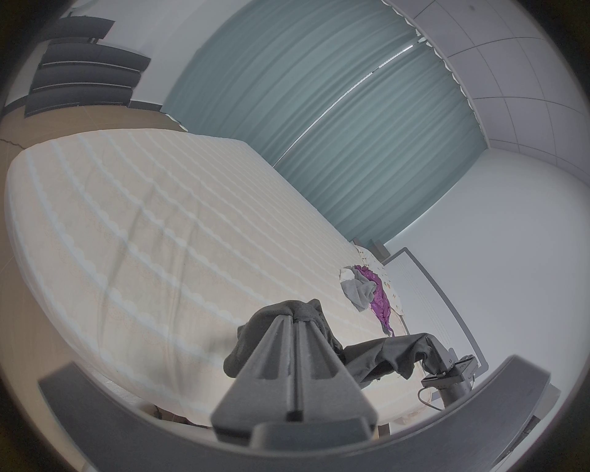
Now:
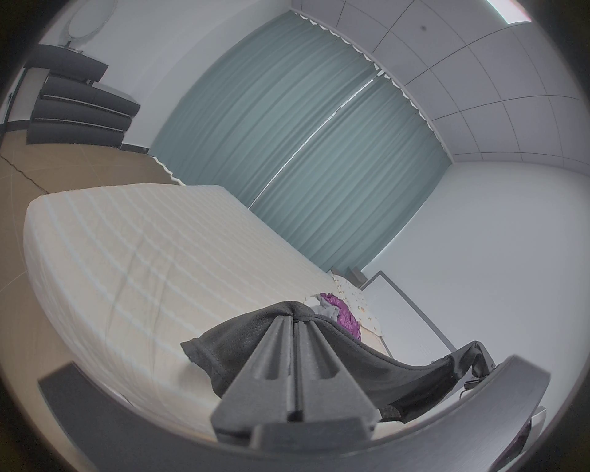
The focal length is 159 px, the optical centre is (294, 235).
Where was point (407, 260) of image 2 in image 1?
[434, 240]
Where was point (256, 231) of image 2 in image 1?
[285, 192]
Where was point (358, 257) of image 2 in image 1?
[383, 229]
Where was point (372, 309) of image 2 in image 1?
[394, 286]
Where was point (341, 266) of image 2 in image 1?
[364, 237]
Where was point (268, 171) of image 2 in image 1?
[295, 128]
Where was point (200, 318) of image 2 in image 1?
[239, 301]
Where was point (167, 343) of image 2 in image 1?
[195, 346]
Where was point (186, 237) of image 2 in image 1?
[212, 191]
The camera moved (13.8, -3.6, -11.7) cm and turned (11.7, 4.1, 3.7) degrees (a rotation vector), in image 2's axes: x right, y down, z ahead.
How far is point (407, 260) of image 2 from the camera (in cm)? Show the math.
Match in image 1: (434, 240)
Lens distortion: too large to triangulate
Depth ≈ 157.5 cm
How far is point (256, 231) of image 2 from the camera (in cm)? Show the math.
Match in image 1: (285, 192)
Lens distortion: small
Without the rotation = (285, 192) rotated by (-11.7, -4.1, -3.7) degrees = (272, 226)
Shift in x = 272 - 256 = 16 px
Pixels from centre = 272 - 294 = -22 px
Depth = (focal length × move right - pixels from centre × move ahead) / shift = (159 × 13.8 - (-22) × (-11.7)) / 16 = (2194.2 - 257.4) / 16 = 1936.8 / 16 = 121.0 cm
